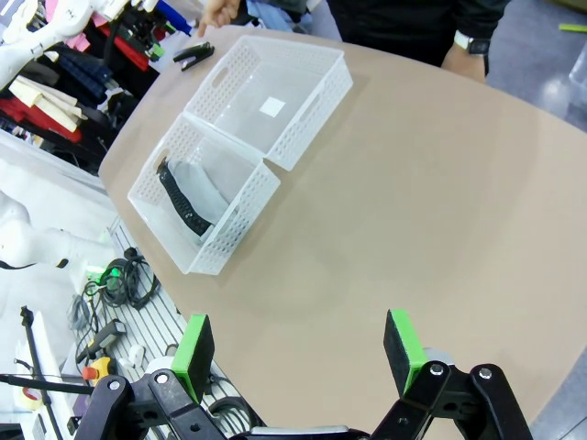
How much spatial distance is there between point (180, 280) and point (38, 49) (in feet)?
2.234

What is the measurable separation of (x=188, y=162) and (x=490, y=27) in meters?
0.661

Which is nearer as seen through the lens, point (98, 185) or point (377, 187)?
point (377, 187)

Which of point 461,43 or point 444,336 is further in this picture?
point 461,43

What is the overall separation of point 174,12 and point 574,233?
2097 mm

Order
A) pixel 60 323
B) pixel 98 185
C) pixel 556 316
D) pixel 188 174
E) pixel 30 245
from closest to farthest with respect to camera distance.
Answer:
pixel 556 316 < pixel 188 174 < pixel 30 245 < pixel 60 323 < pixel 98 185

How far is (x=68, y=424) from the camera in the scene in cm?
69.8

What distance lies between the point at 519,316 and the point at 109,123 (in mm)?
3604

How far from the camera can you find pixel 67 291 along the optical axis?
1923mm

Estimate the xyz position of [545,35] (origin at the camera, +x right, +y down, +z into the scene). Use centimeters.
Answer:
(136.2, -103.7, 120.3)

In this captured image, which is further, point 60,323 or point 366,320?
point 60,323

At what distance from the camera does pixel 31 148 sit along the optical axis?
1.704 meters

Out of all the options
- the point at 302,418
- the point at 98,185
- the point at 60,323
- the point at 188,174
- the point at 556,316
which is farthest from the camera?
the point at 98,185

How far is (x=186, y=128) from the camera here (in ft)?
2.173

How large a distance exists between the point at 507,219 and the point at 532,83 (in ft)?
4.578

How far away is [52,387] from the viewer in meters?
0.568

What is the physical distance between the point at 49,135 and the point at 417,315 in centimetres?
236.5

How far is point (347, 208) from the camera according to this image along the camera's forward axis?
0.472 metres

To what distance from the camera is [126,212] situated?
0.771 metres

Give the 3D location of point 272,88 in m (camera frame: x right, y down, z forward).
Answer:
(-0.042, -0.278, 0.632)

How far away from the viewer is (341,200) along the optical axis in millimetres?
481

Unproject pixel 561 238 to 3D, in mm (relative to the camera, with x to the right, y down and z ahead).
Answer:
(323, 15, 309)

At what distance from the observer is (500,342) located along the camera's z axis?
0.316 metres
